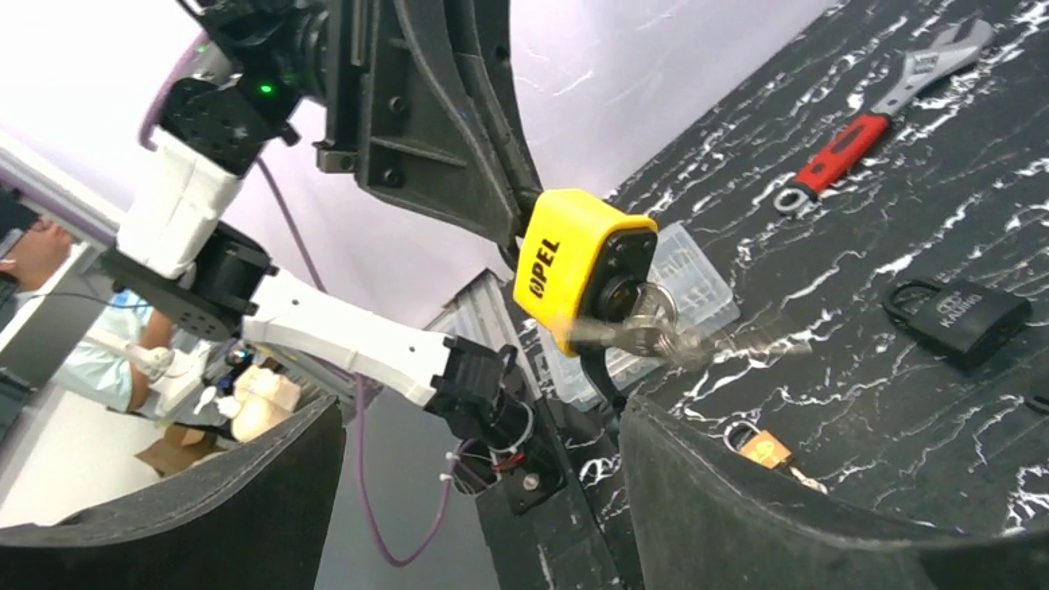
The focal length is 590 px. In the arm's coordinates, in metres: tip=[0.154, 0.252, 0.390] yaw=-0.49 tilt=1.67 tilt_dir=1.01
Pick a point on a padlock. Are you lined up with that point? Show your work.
Padlock: at (968, 317)
Where the gripper would land if it went straight down: below the picture
Gap right in the picture ≈ 0.176 m
Gap up in the picture ≈ 0.208 m
Picture right, in the arm's axes = (cos(yaw), sin(yaw)) = (cos(-0.49), sin(-0.49)) = (0.882, -0.471)
Picture up, in the arm's axes = (-sin(yaw), cos(yaw)) = (0.471, 0.882)
Move = gap right · picture right + gap up · picture up = 0.176 · (0.882, -0.471) + 0.208 · (0.471, 0.882) = (0.253, 0.101) m
Goal = tip + move = (0.154, 0.252) + (0.253, 0.101) = (0.407, 0.353) m
Length of the move = √(0.253² + 0.101²) = 0.272 m
Lined up (within 0.02 m)? 0.272 ≥ 0.02, so no
